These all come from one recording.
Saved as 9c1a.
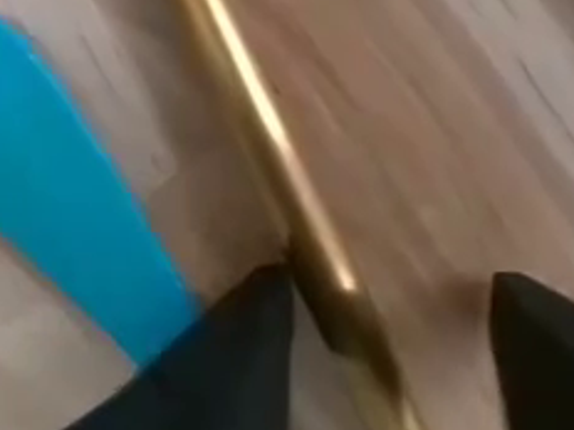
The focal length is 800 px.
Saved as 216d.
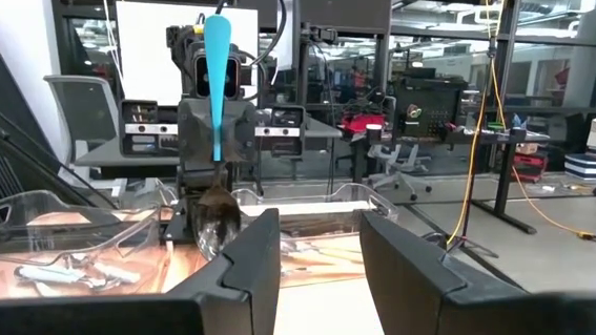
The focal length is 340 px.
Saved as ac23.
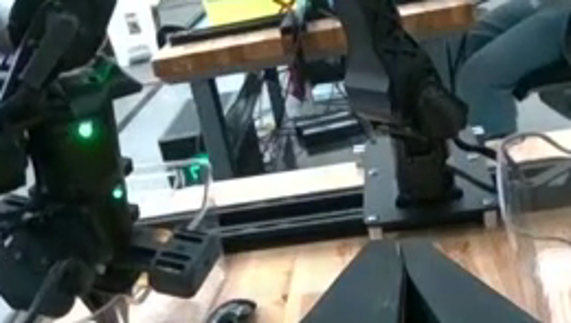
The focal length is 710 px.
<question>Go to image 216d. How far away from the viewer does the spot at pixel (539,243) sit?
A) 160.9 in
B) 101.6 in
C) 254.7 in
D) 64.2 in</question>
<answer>B</answer>
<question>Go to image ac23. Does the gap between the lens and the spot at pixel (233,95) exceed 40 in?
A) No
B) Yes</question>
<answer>B</answer>
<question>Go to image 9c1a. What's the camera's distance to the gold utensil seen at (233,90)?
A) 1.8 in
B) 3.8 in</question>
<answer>B</answer>
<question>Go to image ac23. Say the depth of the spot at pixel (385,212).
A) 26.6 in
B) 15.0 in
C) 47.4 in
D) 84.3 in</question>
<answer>A</answer>
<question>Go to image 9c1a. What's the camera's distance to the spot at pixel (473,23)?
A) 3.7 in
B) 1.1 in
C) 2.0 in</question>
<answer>A</answer>
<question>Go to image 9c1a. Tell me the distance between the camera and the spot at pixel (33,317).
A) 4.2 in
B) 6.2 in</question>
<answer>A</answer>
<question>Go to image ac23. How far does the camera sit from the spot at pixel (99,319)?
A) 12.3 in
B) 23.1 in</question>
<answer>B</answer>
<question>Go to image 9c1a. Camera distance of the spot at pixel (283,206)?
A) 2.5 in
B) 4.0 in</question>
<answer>B</answer>
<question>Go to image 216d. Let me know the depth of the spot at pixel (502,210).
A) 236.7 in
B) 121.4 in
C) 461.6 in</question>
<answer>B</answer>
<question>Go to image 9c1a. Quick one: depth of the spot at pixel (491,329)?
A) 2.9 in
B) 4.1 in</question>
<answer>B</answer>
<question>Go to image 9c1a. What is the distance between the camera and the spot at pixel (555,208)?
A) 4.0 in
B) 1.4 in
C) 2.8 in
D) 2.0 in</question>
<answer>A</answer>
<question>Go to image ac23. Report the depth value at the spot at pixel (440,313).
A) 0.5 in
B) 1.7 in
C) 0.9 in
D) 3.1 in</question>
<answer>D</answer>
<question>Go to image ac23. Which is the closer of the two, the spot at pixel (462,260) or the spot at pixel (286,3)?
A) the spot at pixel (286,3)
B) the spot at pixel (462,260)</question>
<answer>B</answer>
